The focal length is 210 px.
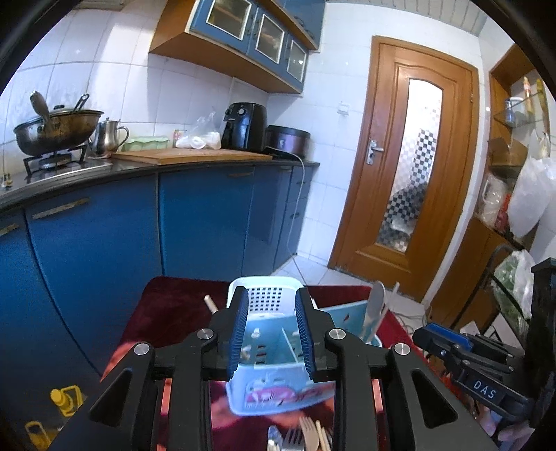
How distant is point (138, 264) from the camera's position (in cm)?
53.0

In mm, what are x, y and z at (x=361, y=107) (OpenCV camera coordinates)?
(622, -915, 1219)

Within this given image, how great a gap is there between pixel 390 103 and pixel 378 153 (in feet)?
1.29

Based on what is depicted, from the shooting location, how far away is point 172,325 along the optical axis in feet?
1.08

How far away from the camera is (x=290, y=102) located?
1.45 meters

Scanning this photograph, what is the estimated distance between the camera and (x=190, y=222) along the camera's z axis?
2.204 ft

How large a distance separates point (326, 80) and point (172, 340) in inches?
68.71

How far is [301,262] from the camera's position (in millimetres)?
1713

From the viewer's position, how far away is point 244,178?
85.1 centimetres

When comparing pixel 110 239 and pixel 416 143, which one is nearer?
pixel 110 239

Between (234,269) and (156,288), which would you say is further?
(234,269)

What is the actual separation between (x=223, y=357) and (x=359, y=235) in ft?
5.24

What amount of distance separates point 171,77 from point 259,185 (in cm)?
76.6

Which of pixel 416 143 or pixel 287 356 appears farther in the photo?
pixel 416 143

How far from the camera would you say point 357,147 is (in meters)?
1.33

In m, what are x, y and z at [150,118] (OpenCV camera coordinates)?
(-0.602, -0.585, 0.809)

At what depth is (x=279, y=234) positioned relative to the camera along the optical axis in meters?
1.37

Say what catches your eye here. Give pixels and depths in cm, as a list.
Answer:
- spoon (375, 301): 24.3 cm
- caddy (278, 392): 18.4 cm
